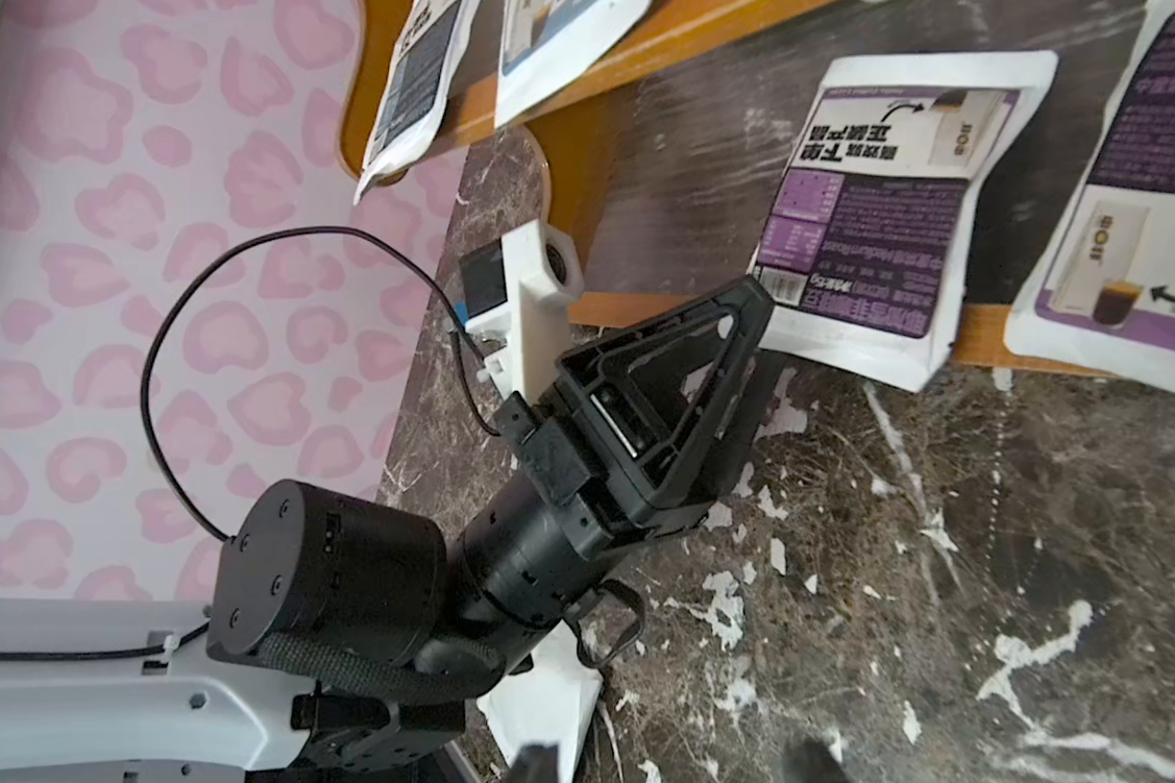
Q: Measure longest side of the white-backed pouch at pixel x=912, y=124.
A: 120 mm
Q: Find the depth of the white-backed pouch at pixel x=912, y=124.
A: 267 mm
